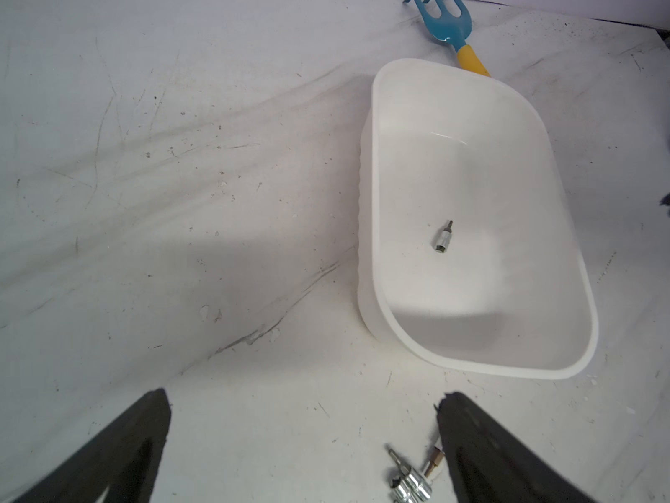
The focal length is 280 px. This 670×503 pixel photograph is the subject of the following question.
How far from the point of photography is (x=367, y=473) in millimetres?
202

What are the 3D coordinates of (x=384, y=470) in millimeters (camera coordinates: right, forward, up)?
(33, 206, -145)

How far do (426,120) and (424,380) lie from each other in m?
0.241

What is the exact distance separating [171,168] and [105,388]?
0.166 m

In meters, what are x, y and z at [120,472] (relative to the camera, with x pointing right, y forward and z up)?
(-0.056, 0.069, -0.054)

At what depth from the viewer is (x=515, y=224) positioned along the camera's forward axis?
0.931 feet

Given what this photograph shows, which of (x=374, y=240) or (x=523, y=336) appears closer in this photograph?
(x=374, y=240)

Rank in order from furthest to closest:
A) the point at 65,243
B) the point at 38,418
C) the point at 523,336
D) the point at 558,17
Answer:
the point at 558,17
the point at 523,336
the point at 65,243
the point at 38,418

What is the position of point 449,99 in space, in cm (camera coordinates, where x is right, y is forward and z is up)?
(11.2, 29.2, 14.2)

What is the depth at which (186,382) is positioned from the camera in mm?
189

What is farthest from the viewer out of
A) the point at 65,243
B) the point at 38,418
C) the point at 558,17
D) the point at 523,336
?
the point at 558,17

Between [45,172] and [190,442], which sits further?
[45,172]

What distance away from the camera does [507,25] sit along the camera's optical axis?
1.471ft

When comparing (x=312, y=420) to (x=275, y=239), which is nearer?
(x=312, y=420)

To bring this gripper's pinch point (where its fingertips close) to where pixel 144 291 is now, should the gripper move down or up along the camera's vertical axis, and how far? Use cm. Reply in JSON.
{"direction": "up", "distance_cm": 2.1}

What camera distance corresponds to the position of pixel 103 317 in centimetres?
18.7

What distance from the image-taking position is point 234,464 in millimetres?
182

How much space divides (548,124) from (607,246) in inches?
6.25

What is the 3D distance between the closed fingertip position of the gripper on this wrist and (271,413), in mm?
123

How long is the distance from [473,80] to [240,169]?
0.233 meters

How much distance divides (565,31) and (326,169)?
1.621 ft

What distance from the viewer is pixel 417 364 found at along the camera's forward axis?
0.238 meters

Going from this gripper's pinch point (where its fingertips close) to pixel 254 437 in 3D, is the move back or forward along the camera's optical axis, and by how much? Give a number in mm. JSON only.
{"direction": "forward", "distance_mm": 95}

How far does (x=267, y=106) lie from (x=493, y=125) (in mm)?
233

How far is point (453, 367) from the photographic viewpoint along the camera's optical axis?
17.4 centimetres

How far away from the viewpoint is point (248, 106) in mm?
279

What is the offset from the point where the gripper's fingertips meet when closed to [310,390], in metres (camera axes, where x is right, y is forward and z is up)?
(-0.010, 0.114, -0.047)
